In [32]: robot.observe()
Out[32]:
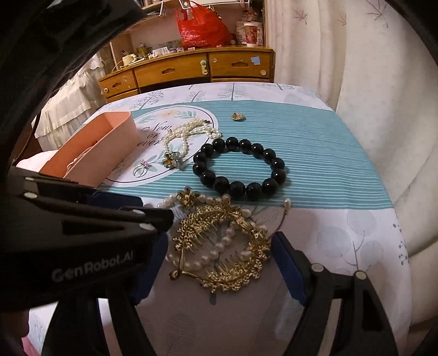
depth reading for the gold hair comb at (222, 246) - 12 centimeters.
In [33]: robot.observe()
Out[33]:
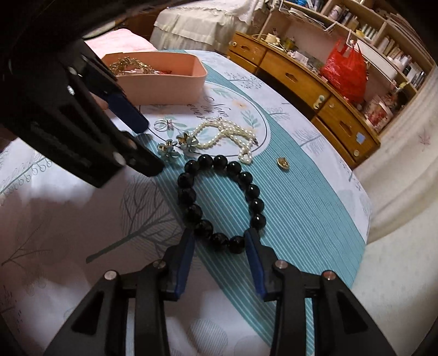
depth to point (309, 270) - 14 centimeters.
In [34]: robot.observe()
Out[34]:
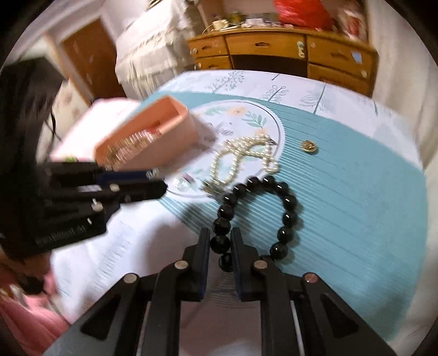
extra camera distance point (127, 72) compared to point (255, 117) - 118 centimeters.
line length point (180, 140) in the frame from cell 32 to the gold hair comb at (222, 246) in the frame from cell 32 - 15 centimeters.
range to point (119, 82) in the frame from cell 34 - 170 centimeters.
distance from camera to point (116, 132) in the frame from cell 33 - 7 centimeters.
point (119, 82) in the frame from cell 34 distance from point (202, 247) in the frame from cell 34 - 264 centimeters.
